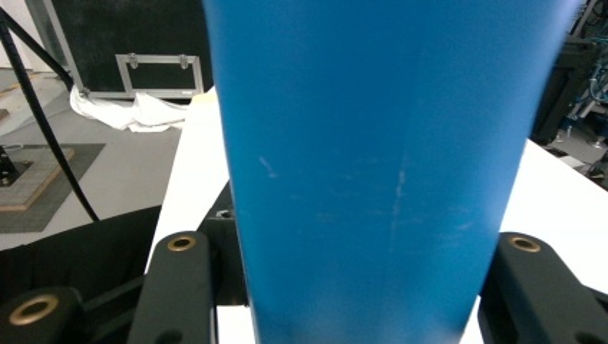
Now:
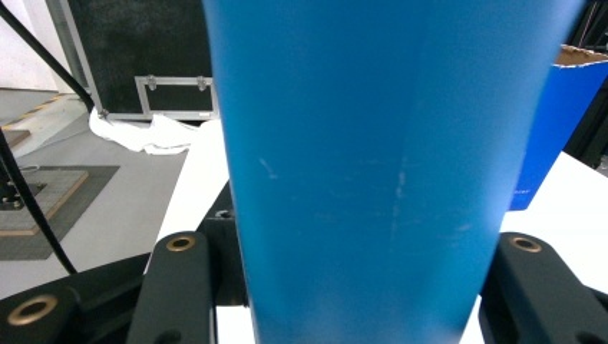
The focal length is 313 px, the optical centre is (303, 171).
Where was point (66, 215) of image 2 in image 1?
[56, 191]
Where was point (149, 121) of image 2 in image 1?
[132, 99]
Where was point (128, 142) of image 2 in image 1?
[112, 121]
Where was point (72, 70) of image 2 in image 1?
[46, 47]
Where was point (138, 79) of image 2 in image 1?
[119, 57]
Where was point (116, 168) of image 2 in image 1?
[102, 146]
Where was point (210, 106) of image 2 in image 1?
[192, 85]
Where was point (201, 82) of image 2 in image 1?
[183, 60]
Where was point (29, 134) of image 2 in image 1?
[7, 113]
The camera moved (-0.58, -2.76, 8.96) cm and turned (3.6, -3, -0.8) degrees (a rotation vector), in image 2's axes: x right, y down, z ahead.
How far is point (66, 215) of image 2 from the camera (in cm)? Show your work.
Match in image 1: (56, 191)
Lens distortion: small
With the camera's turn undone = (56, 191) rotated by (-3.6, 3, 0.8) degrees = (80, 206)
Shift in x = 80 - 66 = 14 px
Pixels from centre = 80 - 303 = -223 px
Depth = (focal length × move right - pixels from centre × move ahead) / shift = (313 × (-0.58) - (-223) × 8.96) / 14 = (-181.54 - (-1998.08)) / 14 = 1816.54 / 14 = 129.8 cm
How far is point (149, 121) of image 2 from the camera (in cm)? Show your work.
Match in image 1: (132, 99)
Lens distortion: small
With the camera's turn undone = (132, 99) rotated by (-3.6, 3, 0.8) degrees = (155, 119)
Shift in x = 155 - 149 = 6 px, too small to triangulate
Estimated depth ≈ 185.9 cm
